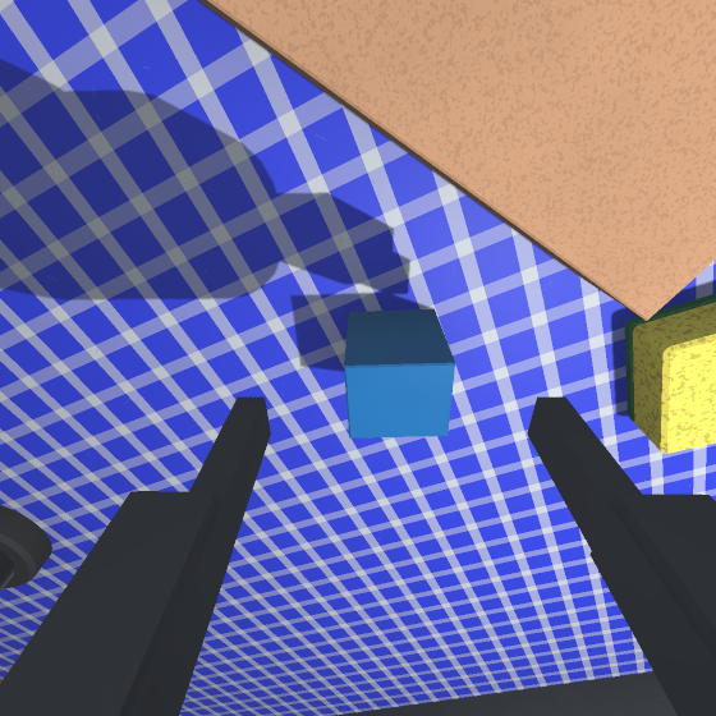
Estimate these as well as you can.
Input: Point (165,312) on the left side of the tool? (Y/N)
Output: Y
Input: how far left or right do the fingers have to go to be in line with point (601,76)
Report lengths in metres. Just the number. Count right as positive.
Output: +0.053
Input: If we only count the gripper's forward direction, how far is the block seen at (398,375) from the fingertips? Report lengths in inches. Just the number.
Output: 1.3
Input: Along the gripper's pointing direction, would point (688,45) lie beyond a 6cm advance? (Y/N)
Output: N
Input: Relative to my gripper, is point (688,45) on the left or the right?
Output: right
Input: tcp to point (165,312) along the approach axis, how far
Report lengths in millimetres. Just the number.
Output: 87
